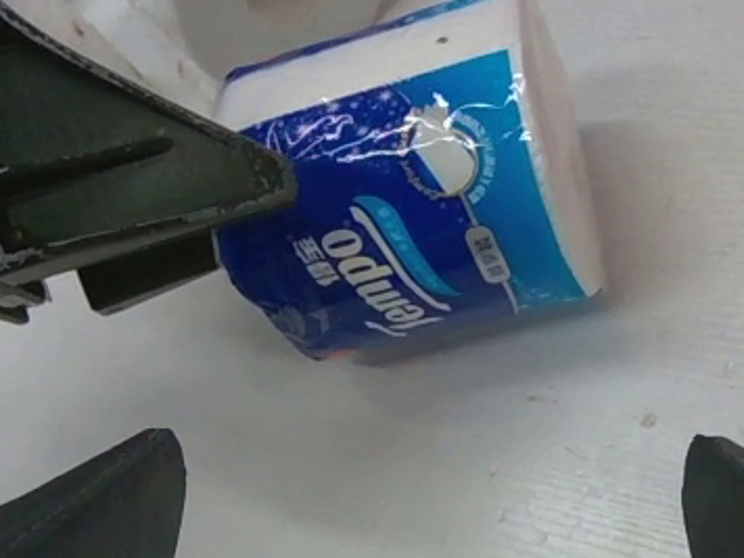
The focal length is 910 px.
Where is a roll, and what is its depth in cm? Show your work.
Location: (433, 239)
Opposite edges: (356, 36), (439, 338)
Apparent size = √((439 − 356)² + (338 − 36)²) = 313 px
True size ≈ 10.2 cm
Depth = focal length × true size ÷ apparent size = 910 × 10.2 ÷ 313 = 29.7 cm
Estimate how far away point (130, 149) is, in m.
0.240
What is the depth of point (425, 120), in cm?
26.7
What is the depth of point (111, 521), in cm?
11.8
